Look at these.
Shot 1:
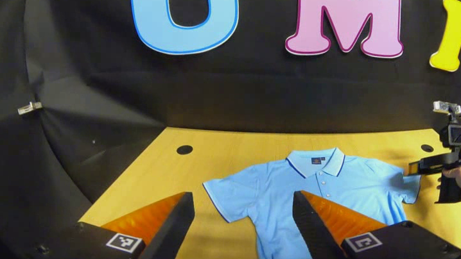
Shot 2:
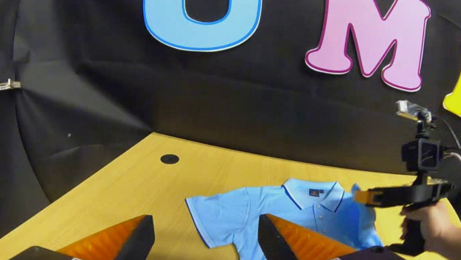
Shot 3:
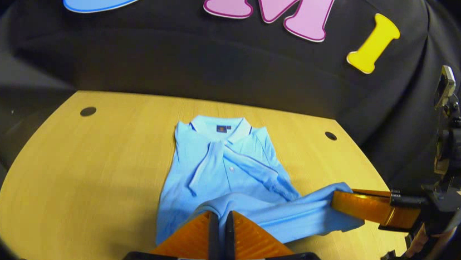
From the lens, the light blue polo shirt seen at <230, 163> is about 0.37 metres away.
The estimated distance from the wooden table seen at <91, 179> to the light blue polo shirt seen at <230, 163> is 0.29 metres.
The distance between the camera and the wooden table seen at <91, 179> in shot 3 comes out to 0.26 metres.
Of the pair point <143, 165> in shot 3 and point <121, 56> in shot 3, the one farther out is point <121, 56> in shot 3.
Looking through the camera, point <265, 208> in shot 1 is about 0.42 metres away.
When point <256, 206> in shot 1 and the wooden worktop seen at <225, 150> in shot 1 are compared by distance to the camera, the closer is point <256, 206> in shot 1.
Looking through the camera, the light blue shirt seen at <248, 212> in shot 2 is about 0.44 metres away.
